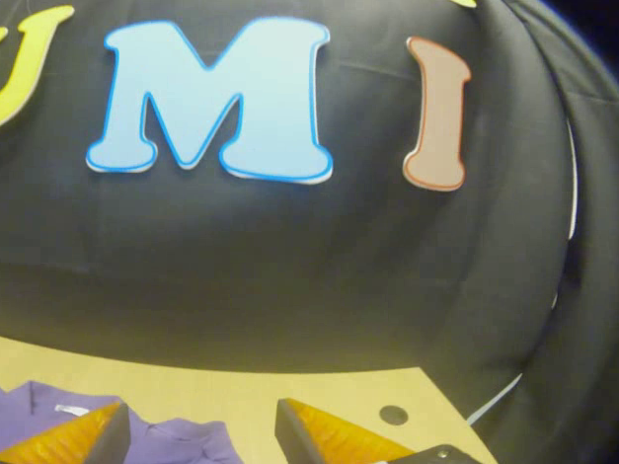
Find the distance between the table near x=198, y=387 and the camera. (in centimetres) 40.1
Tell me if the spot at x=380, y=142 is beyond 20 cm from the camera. yep
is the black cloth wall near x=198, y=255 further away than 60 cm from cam nope
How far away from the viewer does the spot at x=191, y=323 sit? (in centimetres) 43.8
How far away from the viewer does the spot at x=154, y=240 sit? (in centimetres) 40.3
